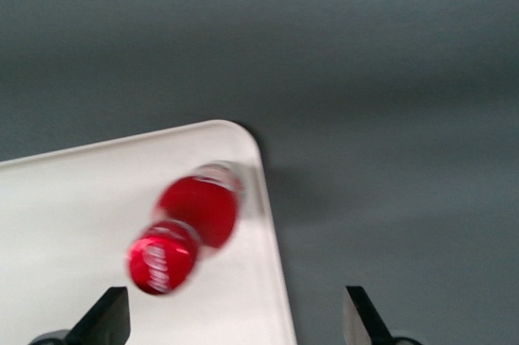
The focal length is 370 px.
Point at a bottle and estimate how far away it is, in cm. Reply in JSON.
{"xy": [195, 213], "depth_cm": 20.5}
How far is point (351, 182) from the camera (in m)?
0.328
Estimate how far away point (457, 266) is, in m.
0.336
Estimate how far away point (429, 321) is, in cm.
34.2
